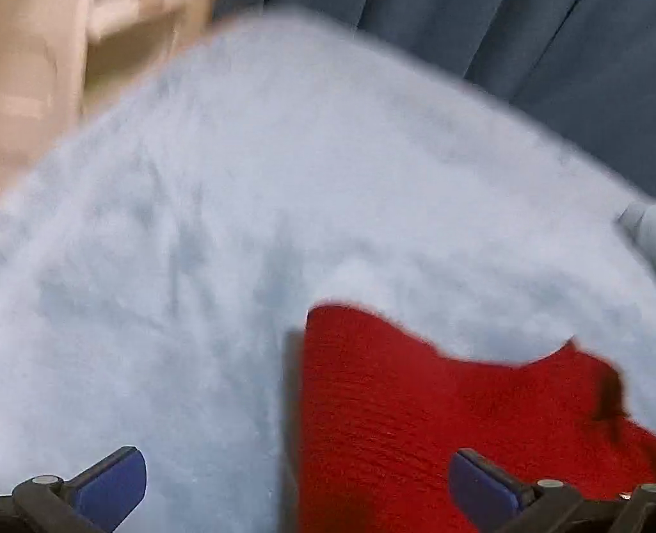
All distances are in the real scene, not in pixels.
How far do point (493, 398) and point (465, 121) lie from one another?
1.988ft

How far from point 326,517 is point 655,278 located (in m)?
0.783

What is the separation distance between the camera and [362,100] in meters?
0.663

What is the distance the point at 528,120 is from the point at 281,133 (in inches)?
28.67

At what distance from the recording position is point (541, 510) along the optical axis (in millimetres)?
79

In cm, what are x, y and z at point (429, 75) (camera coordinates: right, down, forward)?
(20.9, -39.8, 91.2)

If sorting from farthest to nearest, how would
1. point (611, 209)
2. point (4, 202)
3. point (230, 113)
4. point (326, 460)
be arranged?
point (611, 209), point (230, 113), point (4, 202), point (326, 460)

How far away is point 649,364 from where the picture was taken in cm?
48.3

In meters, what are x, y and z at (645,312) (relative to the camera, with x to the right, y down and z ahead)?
(0.461, 0.050, 0.577)

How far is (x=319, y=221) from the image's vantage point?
408mm

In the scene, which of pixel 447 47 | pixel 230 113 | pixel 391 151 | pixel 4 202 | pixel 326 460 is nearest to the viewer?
pixel 326 460

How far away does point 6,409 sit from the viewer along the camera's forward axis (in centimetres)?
19.3

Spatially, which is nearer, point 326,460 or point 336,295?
point 326,460

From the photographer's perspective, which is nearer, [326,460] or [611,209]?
[326,460]

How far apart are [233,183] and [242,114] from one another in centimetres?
14.2

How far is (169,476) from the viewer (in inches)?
8.12

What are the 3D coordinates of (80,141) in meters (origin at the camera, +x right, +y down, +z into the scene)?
(-0.213, -0.116, 0.369)

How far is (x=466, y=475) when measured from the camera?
0.398ft

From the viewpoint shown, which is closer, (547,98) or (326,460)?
(326,460)

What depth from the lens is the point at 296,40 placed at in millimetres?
771

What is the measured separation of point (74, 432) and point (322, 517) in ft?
0.424

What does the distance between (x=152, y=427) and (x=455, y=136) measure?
2.073 ft

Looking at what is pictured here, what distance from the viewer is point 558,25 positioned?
35.27 inches
